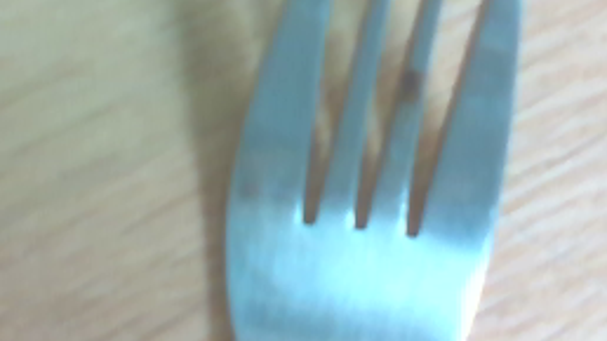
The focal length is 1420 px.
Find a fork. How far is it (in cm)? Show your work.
Location: (351, 302)
Edge pixels: (227, 222), (484, 264)
Size in pixels = sqrt((484 - 227)**2 + (264 - 222)**2) = 260 px
Physical size ~ 2.7 cm
Depth = focal length * physical size / size in pixels = 1420 * 2.7 / 260 = 14.7 cm
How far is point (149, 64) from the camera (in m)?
0.153
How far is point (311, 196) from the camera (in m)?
0.151
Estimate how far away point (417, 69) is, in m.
0.151
